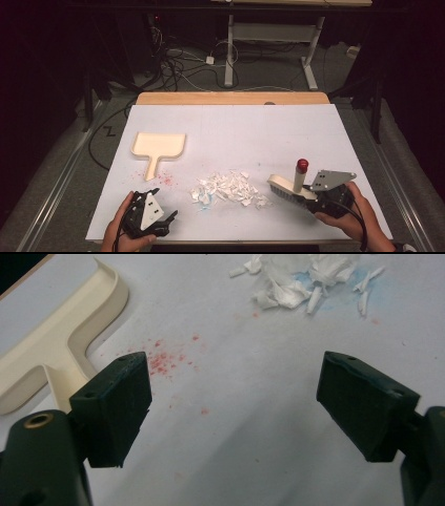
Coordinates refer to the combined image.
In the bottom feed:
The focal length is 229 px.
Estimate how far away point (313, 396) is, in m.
0.120
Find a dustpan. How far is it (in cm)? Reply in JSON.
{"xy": [58, 353], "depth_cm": 21.5}
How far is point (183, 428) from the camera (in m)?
0.137
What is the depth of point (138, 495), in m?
0.127
